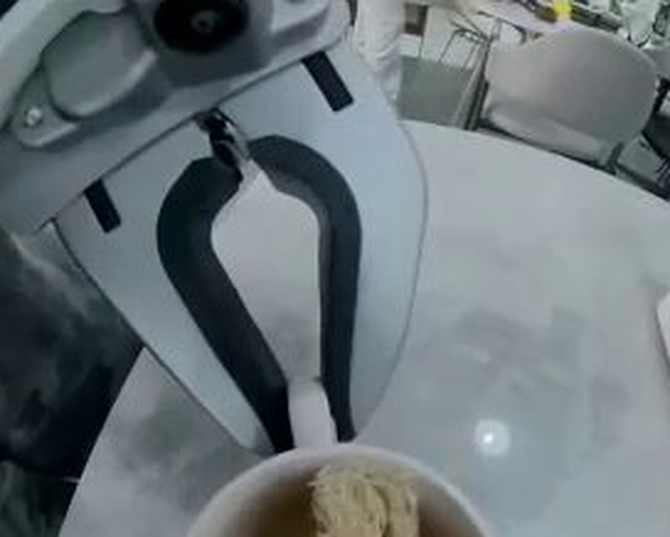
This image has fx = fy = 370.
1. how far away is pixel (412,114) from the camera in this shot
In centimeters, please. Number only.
189.4
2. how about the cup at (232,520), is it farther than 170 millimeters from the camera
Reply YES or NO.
NO.
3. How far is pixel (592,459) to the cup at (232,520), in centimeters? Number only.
19.2
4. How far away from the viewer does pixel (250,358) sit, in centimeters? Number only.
10.6
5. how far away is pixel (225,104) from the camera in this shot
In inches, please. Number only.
3.8
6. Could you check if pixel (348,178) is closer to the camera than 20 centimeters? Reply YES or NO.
YES.
